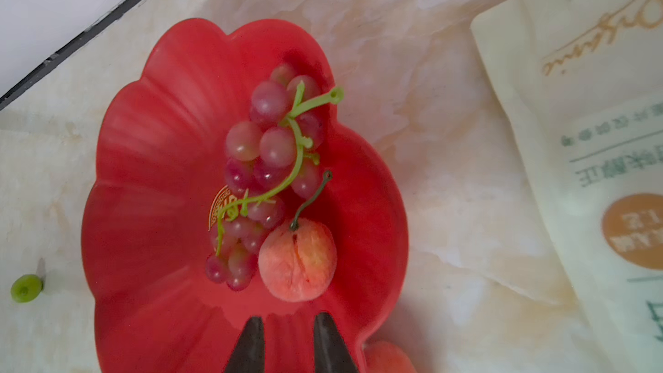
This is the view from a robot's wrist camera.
Q: Which side edge, right or left, would the red fruit bowl @ [127, 226] leave the frame through if it took the longest horizontal path out?
A: right
Q: If this photo were rotated 180 degrees, would the red fruit bowl @ [127, 226] end up right of centre?
A: yes
